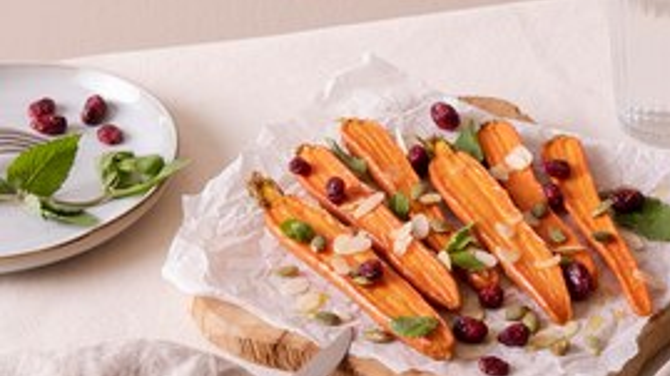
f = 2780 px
### Distance from the roasted sweet potato slice at (337, 267) to the spot at (135, 93)? Give it in metres. A rough figure will do. Format: JSON
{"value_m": 0.2}

### For this image, determine the depth of the roasted sweet potato slice at (337, 267). Give it in metres. A rough figure will do. Format: JSON
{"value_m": 1.4}

### In three-dimensional space, how far apart are the white parchment paper at (404, 110) and the spot at (105, 197)? Give it in metres. A rough figure will do. Format: JSON
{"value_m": 0.2}

### I'd like the distance from the camera to the white parchment paper at (404, 110). Give it in metres. A rough figure will do. Format: JSON
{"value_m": 1.6}

### Give the depth of the spot at (46, 207) relative to the camera. Give it in metres. A rough figure will do. Format: JSON
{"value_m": 1.5}

### Estimate how far the spot at (46, 207) lies from the spot at (586, 302) in the physical scene. Give it in metres. A rough figure will do. Format: JSON
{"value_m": 0.3}

